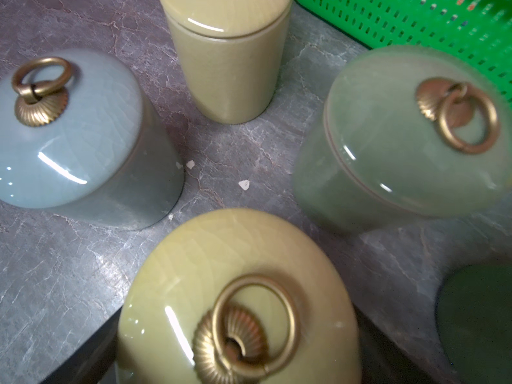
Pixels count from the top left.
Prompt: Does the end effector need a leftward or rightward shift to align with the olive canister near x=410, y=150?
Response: For the olive canister near x=410, y=150, it's right.

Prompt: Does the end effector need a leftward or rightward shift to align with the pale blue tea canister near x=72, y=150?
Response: For the pale blue tea canister near x=72, y=150, it's left.

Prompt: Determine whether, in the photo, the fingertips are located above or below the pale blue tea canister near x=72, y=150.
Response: The fingertips appear below the pale blue tea canister near x=72, y=150 in the photo.

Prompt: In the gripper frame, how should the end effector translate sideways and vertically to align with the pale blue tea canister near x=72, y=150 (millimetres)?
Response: The in-plane displacement from the gripper axis to the pale blue tea canister near x=72, y=150 amounts to 68 mm left and 60 mm up.

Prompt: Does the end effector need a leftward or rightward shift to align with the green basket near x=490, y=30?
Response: For the green basket near x=490, y=30, it's right.

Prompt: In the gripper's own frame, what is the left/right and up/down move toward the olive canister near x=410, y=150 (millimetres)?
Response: To center the olive canister near x=410, y=150 on the tool axis, the gripper moves 67 mm right and 62 mm up.

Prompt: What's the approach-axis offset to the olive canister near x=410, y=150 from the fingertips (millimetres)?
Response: 18 mm forward.

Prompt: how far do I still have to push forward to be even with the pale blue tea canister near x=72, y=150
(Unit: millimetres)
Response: 24 mm forward.

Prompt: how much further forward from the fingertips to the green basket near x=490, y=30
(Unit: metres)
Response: Approximately 0.102 m.

